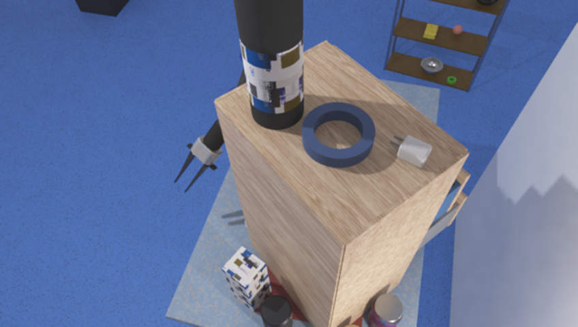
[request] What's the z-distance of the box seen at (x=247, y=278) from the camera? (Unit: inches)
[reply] 37 inches.
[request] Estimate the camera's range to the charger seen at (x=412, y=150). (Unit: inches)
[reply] 24 inches.
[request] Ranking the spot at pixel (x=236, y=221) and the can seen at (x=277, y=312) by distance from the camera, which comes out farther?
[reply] The spot at pixel (x=236, y=221).
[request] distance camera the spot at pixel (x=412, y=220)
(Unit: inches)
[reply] 27 inches.
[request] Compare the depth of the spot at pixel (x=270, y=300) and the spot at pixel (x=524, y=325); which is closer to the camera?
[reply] The spot at pixel (x=270, y=300).
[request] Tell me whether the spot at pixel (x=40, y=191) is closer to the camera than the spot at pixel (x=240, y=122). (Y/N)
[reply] N.
